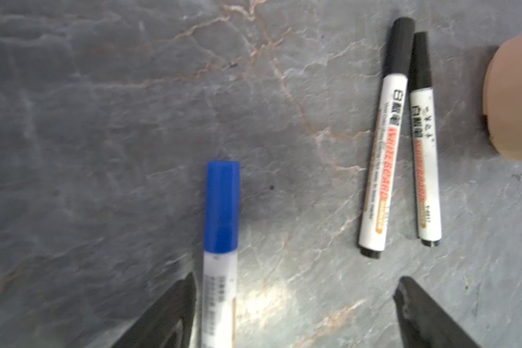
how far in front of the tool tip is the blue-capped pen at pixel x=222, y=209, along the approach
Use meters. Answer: 0.020
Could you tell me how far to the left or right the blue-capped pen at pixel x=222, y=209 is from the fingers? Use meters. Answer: left 0.025
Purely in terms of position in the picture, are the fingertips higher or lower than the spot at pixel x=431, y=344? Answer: higher
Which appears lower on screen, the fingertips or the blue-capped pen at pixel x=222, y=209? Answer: the fingertips
